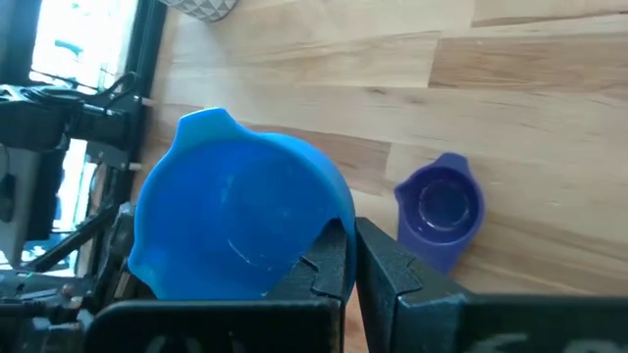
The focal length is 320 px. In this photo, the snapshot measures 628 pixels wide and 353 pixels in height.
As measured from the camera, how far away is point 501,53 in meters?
0.211

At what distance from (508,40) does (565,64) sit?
3.8 cm

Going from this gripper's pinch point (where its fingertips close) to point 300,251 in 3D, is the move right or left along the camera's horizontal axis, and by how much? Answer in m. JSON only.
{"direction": "left", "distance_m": 0.018}

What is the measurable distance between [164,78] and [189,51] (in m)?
0.076

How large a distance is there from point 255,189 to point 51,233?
3.031 feet

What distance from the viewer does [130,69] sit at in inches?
21.41

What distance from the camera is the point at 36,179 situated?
737 millimetres

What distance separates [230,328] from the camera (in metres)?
0.035

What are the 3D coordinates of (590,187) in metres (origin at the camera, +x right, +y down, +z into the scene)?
(0.152, 0.006, 0.177)

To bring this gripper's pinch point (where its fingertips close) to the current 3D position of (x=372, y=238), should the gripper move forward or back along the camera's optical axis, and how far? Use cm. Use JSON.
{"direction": "back", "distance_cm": 2.2}

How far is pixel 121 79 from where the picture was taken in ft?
1.694

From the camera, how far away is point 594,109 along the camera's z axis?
0.179m

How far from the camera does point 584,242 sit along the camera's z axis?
0.176 meters

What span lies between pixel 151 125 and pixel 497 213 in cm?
50.9

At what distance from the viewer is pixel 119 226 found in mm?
229

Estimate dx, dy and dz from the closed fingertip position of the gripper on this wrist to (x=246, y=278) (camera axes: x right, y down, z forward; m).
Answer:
(-0.040, 0.023, 0.020)

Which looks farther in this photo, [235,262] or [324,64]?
[324,64]

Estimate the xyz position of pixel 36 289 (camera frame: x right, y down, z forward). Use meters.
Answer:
(-0.190, 0.075, 0.211)

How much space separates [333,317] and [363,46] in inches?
11.03

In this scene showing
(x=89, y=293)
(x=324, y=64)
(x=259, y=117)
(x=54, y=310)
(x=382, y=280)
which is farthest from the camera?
(x=259, y=117)

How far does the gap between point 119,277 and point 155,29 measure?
1.474 feet

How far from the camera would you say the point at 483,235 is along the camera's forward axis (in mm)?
207

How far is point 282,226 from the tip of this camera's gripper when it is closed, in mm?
35

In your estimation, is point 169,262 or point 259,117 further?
point 259,117

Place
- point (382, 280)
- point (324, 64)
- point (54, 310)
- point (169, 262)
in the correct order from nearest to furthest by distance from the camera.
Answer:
point (382, 280), point (169, 262), point (54, 310), point (324, 64)

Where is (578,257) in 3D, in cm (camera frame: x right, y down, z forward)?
(14.6, 4.5, 17.7)

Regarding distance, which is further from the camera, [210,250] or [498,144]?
[498,144]
